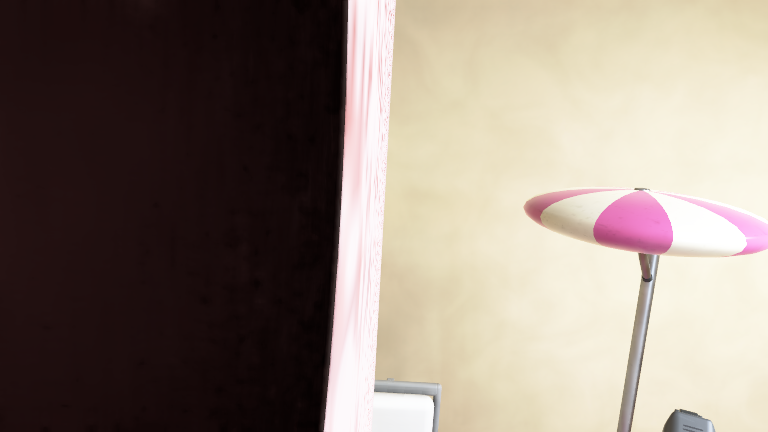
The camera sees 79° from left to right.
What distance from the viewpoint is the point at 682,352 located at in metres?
2.639

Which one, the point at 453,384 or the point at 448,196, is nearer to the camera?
the point at 448,196

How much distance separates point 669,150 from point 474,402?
1.739m

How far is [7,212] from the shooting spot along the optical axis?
83 mm

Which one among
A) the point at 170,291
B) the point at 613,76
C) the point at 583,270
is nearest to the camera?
the point at 170,291

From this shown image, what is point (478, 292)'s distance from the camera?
2.591m

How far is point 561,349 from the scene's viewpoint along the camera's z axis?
2.644 metres

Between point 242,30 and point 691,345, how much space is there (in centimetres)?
312.2

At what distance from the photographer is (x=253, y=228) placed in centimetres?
24.0

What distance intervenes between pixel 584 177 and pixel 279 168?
8.071 ft

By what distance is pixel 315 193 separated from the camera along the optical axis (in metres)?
0.443

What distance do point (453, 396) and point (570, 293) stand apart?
0.887m

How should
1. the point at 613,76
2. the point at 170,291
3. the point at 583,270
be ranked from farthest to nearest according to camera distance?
the point at 583,270 → the point at 613,76 → the point at 170,291

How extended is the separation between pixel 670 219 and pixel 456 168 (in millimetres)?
1496

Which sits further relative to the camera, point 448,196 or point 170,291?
point 448,196

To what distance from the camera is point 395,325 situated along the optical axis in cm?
263.1

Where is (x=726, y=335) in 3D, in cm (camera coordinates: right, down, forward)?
(191.6, 66.9, 261.8)

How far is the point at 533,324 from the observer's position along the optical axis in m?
2.620

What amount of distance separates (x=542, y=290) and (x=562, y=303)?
13.7 centimetres

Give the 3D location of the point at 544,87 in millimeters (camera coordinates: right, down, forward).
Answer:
(821, -657, 2392)

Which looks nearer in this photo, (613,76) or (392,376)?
(613,76)

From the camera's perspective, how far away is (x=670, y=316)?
2602mm

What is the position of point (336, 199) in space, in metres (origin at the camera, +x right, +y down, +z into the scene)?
(-0.064, -0.022, 0.634)
